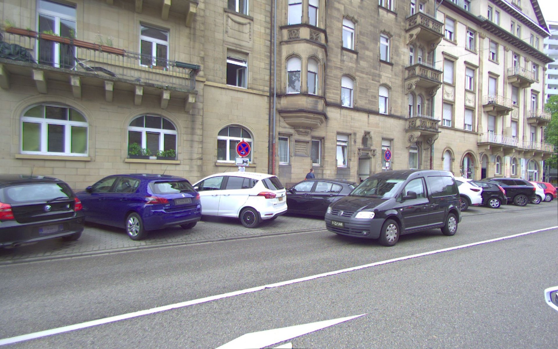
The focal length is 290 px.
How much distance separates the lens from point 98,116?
11.1 m

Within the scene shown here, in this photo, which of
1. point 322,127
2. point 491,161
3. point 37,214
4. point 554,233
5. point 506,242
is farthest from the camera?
point 491,161

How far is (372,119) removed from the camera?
19766 millimetres

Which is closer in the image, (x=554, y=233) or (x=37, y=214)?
(x=37, y=214)

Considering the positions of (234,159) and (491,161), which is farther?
(491,161)

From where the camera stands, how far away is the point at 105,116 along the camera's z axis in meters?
11.3

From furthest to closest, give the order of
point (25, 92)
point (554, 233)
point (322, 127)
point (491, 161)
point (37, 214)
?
point (491, 161) → point (322, 127) → point (25, 92) → point (554, 233) → point (37, 214)

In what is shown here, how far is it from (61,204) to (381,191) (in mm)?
8180

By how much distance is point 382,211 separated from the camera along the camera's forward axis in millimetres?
6713

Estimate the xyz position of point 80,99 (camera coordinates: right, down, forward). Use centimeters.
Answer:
(-758, -279, 1082)

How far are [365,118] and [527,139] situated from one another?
27.4 m

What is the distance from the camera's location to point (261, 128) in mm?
15281

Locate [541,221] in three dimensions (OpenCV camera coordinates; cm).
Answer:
(969, 159, 1066)

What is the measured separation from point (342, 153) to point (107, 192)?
48.6 ft

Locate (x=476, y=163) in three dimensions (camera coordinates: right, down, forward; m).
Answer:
(18.57, -1.18, 27.23)

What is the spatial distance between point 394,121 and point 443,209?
14.3m

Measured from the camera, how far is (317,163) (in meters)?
17.6

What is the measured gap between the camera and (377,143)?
20.0 metres

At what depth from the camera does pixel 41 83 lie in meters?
9.87

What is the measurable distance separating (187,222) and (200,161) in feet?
20.0

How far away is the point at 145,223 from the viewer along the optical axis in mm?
6531

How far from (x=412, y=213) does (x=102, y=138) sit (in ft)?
37.2

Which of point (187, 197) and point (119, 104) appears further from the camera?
point (119, 104)
